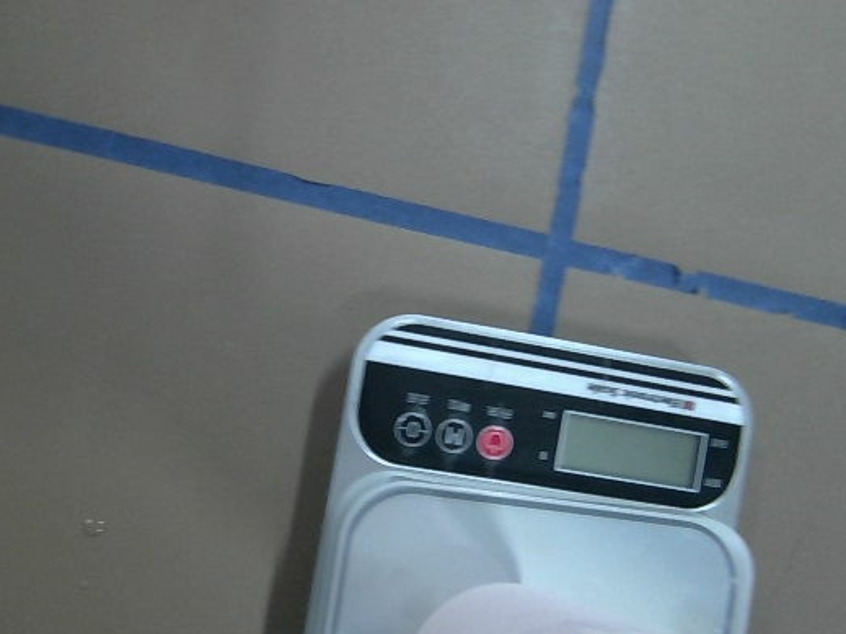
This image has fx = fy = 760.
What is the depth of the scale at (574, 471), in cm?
26.4
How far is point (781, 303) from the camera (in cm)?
29.9
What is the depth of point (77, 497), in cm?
25.9
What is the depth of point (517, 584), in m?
0.249
